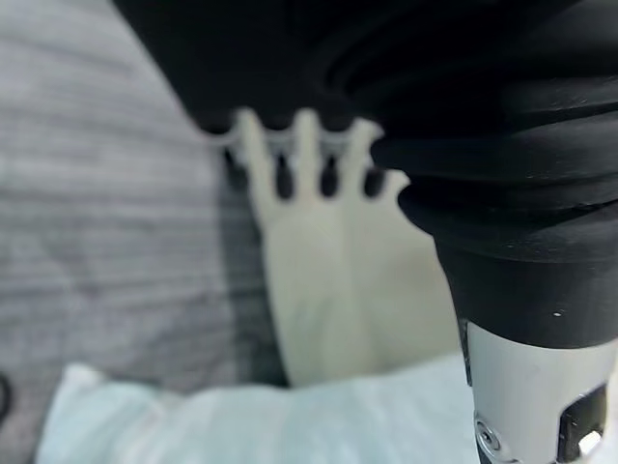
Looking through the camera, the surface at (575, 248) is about 2.5 inches away.
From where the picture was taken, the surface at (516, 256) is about 2.7 inches away.
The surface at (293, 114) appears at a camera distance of 4.7 inches.
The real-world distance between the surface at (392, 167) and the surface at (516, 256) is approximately 1.4 inches.
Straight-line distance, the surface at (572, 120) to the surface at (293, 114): 3.6 inches.
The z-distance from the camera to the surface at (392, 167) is 3.1 inches.
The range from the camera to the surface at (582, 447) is 4.3 inches.
